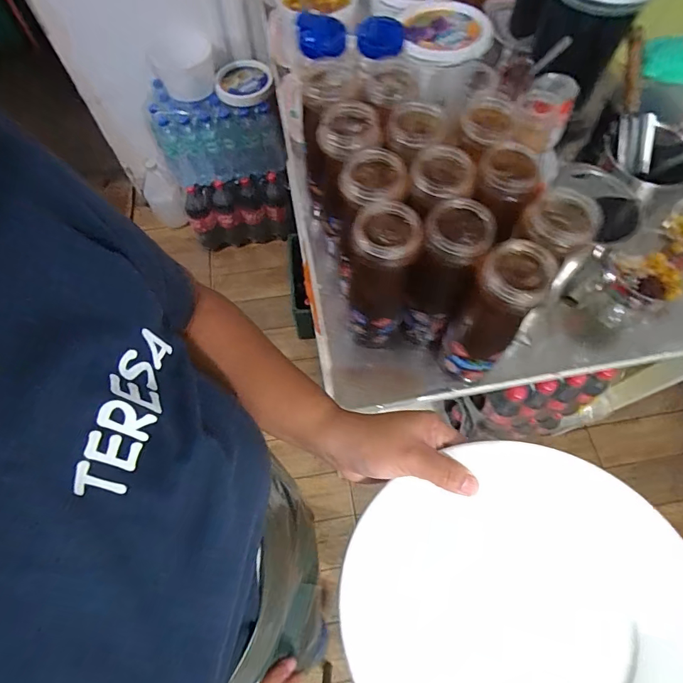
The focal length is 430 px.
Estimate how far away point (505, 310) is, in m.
0.512
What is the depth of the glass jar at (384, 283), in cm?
57.5
